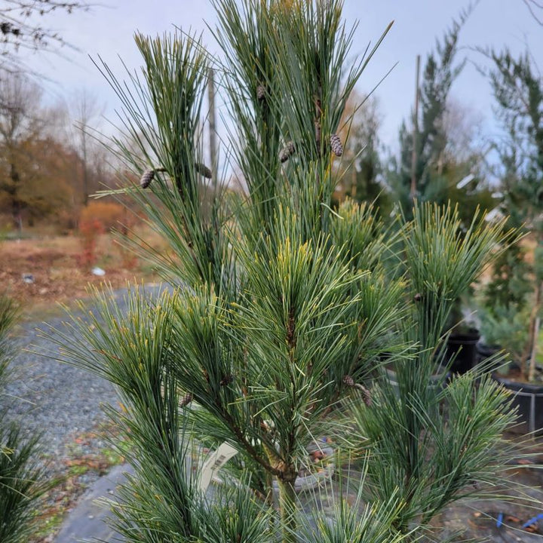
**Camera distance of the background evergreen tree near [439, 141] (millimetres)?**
It's roughly 4825 mm from the lens.

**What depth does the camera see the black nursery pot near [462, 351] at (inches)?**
About 182.7 in.

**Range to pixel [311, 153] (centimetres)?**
About 212.8 cm from the camera.

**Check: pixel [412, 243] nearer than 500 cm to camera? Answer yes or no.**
Yes.

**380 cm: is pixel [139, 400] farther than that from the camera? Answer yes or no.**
No.

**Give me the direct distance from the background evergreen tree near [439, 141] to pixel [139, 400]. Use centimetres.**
It's about 356.7 cm.

